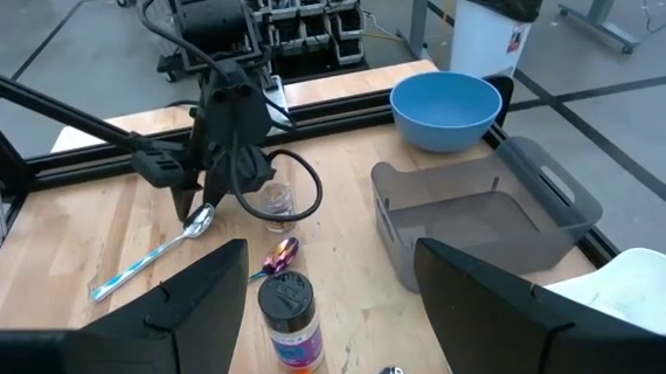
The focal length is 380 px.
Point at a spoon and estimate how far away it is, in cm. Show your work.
Location: (196, 222)
Edge pixels: (99, 301), (214, 209)
Span in pixels = sqrt((214 - 99)^2 + (301 - 209)^2) = 147 px
True span: about 17.3 cm
Distance from the camera = focal length * true span / span in pixels = 380 * 17.3 / 147 = 44.7 cm
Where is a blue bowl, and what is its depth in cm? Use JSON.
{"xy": [446, 103], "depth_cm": 57.6}
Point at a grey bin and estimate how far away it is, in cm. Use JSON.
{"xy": [500, 203], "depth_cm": 47.0}
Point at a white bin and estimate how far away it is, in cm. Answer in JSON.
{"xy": [491, 35], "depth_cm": 183.8}
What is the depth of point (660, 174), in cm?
155.9
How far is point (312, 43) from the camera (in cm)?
211.8
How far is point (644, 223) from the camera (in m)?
1.400
